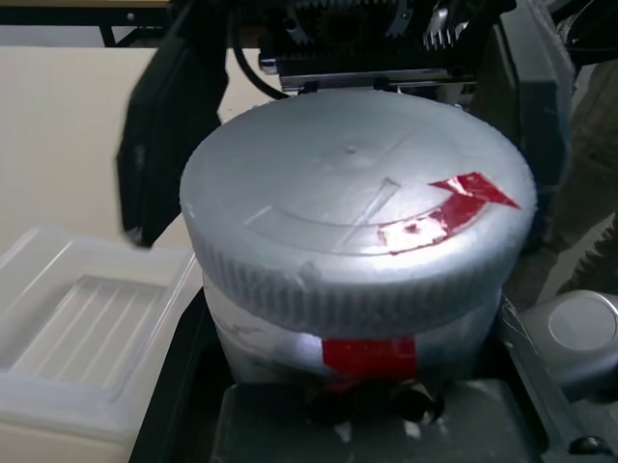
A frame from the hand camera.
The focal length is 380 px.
The span of the round grey cap seen at 349,214 from edge to edge is 2.2 inches.
The estimated depth of the round grey cap seen at 349,214 from the camera is 2.3 inches.
